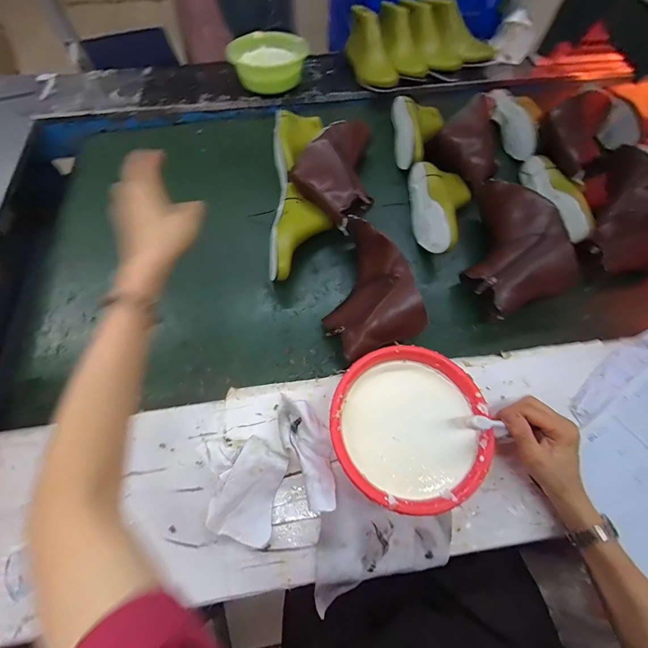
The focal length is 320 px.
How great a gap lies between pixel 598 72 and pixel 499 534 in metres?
1.212

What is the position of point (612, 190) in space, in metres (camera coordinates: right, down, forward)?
(0.571, -0.263, 0.629)

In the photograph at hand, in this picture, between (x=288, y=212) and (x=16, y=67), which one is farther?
(x=16, y=67)

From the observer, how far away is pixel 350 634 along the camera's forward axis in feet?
1.196

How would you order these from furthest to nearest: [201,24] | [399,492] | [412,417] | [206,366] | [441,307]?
1. [201,24]
2. [441,307]
3. [206,366]
4. [412,417]
5. [399,492]

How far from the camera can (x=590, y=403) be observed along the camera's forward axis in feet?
1.522

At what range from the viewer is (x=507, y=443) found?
1.468ft

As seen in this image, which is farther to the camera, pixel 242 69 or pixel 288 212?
pixel 242 69

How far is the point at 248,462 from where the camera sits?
397 mm

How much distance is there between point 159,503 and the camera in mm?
406

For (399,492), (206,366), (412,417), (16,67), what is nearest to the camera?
(399,492)

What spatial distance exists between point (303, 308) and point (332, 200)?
0.209 m

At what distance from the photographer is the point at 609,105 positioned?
0.754 meters

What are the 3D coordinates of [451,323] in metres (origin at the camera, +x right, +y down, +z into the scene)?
(0.227, -0.002, 0.564)

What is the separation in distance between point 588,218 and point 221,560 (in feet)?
2.666

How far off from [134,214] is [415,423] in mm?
410

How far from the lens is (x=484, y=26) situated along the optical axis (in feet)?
2.929

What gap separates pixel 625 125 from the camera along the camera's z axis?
0.765 meters

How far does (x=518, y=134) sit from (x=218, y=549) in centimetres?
97.0

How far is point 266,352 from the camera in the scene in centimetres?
54.0

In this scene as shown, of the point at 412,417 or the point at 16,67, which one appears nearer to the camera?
the point at 412,417

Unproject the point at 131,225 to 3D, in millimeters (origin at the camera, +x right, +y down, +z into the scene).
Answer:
(-206, -105, 340)

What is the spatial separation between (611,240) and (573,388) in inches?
12.40
